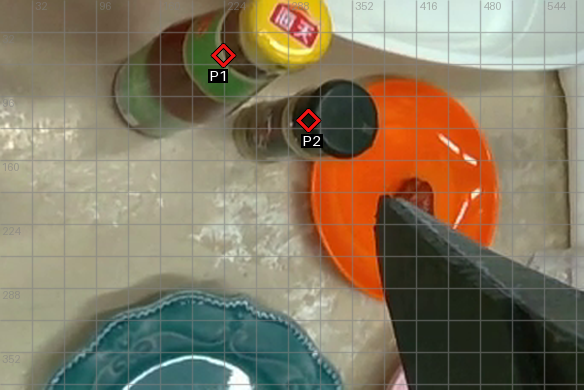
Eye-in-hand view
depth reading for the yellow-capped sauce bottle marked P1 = 26.1 cm.
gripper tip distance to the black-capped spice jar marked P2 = 19.8 cm.
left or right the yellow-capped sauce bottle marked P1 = Right.
